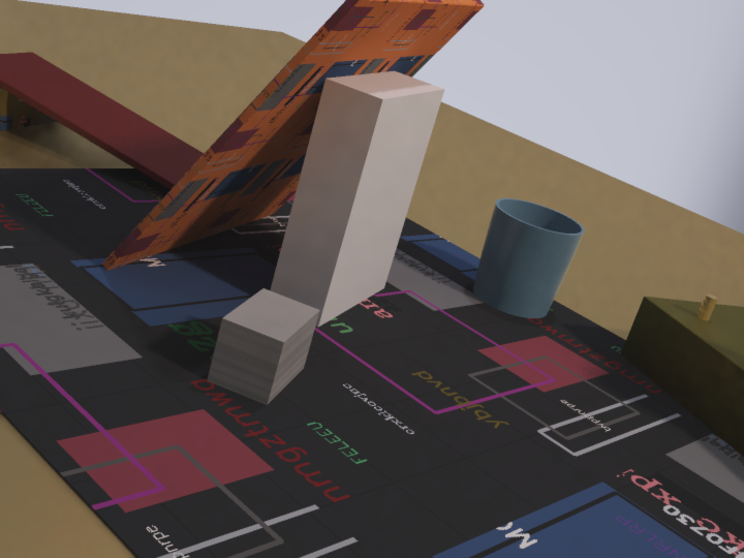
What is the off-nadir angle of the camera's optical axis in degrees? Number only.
70
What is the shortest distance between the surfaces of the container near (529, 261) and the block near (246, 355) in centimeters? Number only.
17.5
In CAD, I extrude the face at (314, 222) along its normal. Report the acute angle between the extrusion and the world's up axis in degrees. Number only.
90
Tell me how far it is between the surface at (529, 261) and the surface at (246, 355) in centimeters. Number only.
22.6
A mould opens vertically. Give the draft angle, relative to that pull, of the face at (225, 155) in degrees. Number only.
30
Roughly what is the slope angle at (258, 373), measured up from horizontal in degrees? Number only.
90
